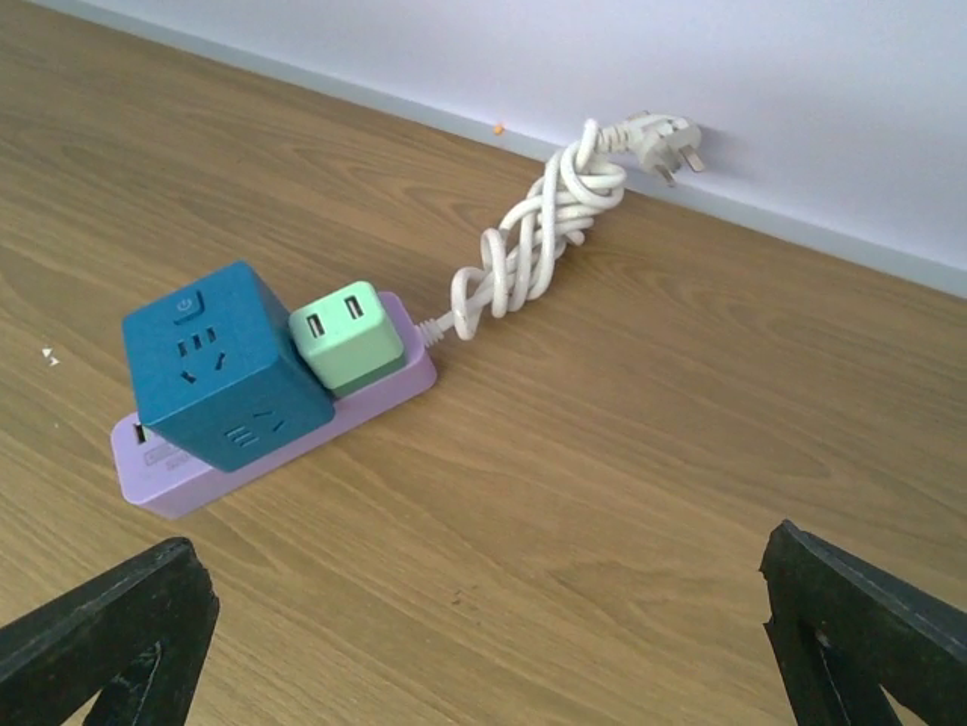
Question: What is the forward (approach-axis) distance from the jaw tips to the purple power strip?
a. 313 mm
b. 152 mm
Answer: b.

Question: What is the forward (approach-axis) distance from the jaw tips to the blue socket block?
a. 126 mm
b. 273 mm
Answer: a.

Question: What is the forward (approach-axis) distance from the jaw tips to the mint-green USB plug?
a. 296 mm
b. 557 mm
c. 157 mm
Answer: c.

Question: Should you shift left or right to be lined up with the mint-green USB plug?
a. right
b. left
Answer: b.

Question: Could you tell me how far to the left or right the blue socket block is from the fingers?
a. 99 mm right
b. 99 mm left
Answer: b.

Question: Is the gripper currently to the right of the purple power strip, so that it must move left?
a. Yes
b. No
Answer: a.

